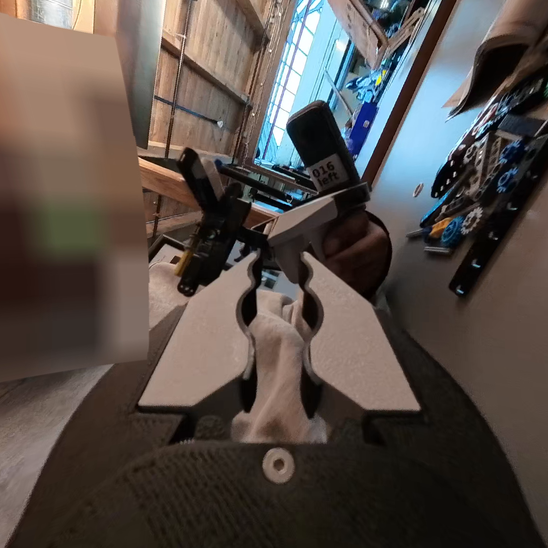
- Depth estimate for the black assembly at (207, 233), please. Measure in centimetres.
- 15.2cm.
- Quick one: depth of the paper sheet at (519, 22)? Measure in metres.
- 0.155m.
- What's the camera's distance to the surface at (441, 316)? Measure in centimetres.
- 16.5cm.
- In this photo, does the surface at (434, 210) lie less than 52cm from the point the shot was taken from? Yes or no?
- Yes.
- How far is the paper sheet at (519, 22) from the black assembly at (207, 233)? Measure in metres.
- 0.215m.
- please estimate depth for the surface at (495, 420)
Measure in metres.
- 0.101m.
